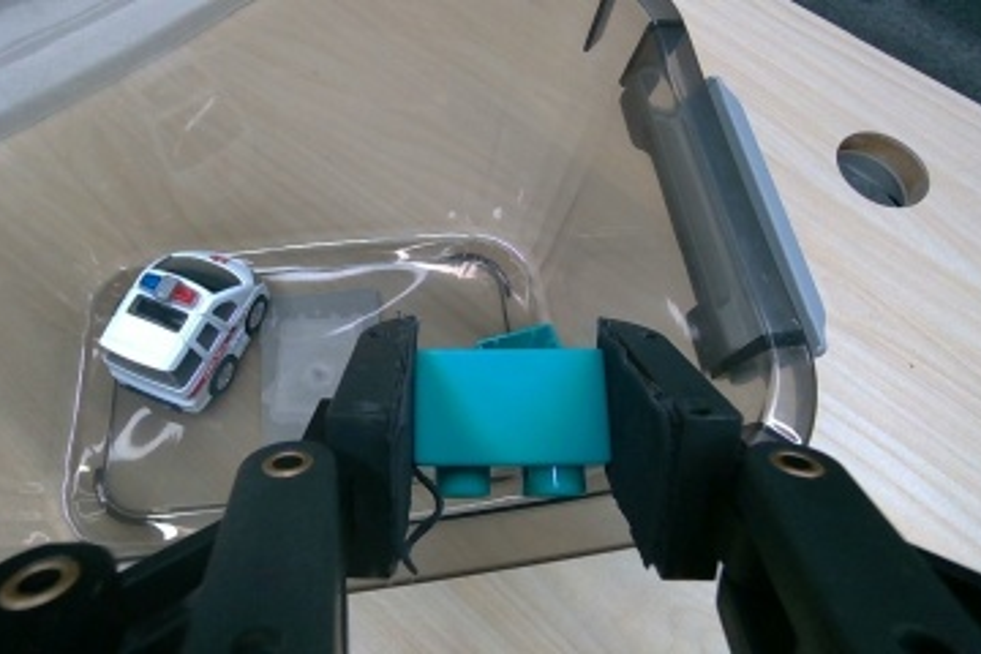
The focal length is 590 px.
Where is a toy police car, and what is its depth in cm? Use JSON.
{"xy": [186, 320], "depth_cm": 21.0}
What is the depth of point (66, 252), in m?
0.27
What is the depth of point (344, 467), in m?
0.07
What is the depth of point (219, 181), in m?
0.28
